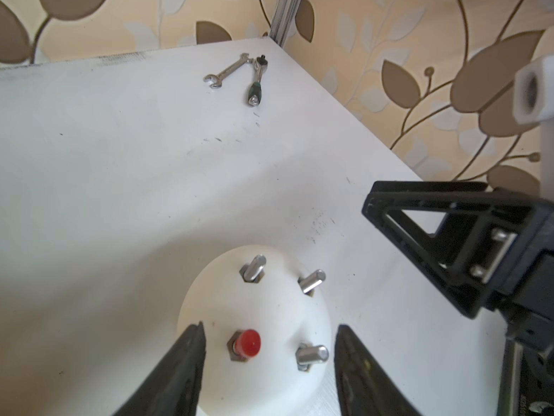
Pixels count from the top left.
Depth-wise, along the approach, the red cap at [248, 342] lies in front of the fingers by 0.016 meters.
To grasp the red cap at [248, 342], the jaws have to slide left.
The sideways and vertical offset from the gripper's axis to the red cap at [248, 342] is 0.011 meters to the left and 0.027 meters down.
